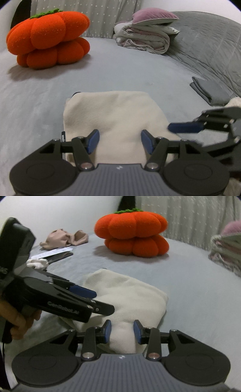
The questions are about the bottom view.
**Depth of the pumpkin cushion at pixel 132,232 from the viewer? Reply in plain English.**
The image puts the pumpkin cushion at pixel 132,232 at a depth of 40.6 cm.

**Tell me the distance between the camera and pixel 154,266. Reply in plain English.**
From the lens, pixel 154,266 is about 42.4 cm away.

**What's the depth of pixel 26,294 in this frame? Reply in plain English.**
Pixel 26,294 is at a depth of 7.5 cm.

